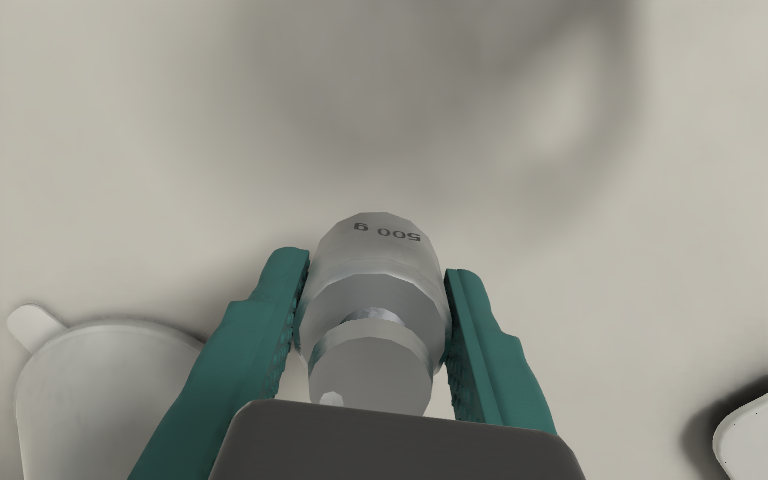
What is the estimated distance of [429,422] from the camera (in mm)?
49

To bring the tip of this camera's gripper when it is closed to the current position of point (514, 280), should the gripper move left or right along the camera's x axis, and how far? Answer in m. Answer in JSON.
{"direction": "right", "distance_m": 0.061}

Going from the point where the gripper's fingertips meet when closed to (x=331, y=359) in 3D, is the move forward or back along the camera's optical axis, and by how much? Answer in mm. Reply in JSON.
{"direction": "back", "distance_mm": 54}

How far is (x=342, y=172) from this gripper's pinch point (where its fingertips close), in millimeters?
69

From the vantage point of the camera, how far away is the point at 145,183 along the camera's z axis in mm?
224

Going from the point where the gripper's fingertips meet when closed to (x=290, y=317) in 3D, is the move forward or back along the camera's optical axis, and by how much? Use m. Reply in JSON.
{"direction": "back", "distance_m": 0.040}

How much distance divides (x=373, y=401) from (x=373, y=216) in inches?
2.45

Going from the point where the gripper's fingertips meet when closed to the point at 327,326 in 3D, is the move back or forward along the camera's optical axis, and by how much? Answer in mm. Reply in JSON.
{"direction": "back", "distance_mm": 34}

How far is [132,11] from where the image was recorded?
0.657 ft

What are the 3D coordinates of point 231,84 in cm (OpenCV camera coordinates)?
(-5.9, -6.1, 20.9)

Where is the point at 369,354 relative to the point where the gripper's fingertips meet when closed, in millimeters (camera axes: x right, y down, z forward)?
(0, 11, -55)

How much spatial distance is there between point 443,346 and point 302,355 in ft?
0.118

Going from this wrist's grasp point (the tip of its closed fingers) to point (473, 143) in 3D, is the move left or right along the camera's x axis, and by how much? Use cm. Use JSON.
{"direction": "right", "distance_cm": 3.9}

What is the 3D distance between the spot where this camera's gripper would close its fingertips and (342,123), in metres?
0.077

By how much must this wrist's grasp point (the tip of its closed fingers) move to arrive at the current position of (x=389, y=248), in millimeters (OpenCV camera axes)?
(4, -11, -29)

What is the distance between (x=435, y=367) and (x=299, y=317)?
37 mm

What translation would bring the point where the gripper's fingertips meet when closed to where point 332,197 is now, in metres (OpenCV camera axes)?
(-0.019, -0.031, 0.057)

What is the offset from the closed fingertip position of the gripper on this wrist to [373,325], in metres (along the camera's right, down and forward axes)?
(0.001, 0.005, -0.053)

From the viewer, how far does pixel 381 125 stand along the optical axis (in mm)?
214

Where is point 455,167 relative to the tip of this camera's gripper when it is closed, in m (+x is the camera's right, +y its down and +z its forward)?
(0.032, -0.043, 0.052)
